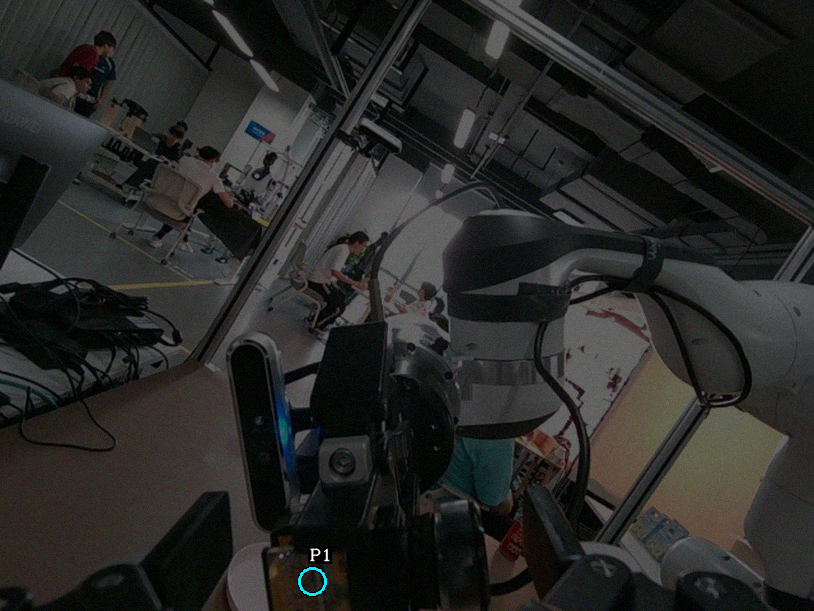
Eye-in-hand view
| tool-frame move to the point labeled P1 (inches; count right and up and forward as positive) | (-0.9, -1.0, -0.3) |
